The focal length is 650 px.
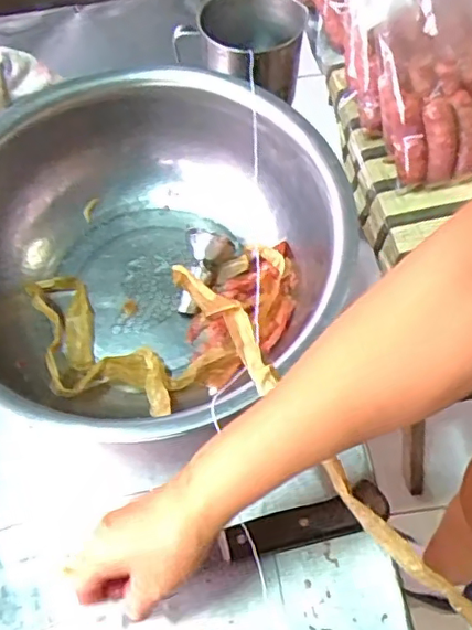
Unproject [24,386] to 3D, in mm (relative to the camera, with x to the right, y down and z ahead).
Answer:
(-197, 67, 594)

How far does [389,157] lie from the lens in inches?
25.61

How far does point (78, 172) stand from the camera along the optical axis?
0.672 meters

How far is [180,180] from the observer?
2.284 ft

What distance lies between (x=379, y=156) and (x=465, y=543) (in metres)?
0.575

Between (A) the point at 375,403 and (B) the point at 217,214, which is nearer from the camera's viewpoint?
(A) the point at 375,403

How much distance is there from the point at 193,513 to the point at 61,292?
34.2 cm

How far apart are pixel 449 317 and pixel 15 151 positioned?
18.51 inches

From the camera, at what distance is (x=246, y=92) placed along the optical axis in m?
0.632

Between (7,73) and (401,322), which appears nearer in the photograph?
(401,322)

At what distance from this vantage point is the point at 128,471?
583 millimetres

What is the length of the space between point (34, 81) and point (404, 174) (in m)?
0.449

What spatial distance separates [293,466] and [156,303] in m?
0.307

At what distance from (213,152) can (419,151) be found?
204 mm

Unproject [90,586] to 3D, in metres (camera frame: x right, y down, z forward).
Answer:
(-0.102, 0.190, 0.444)

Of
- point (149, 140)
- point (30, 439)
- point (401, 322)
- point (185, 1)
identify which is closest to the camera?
point (401, 322)

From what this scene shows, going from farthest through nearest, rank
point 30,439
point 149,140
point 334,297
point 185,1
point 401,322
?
point 185,1 > point 149,140 > point 30,439 > point 334,297 > point 401,322

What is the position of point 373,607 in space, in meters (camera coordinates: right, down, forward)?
(0.111, 0.237, 0.521)

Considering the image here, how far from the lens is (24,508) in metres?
0.570

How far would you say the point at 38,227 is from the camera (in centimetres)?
67.4

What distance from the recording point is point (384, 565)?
53.3cm

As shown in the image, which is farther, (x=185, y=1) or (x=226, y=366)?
(x=185, y=1)

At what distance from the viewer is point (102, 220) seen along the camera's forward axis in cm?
71.0
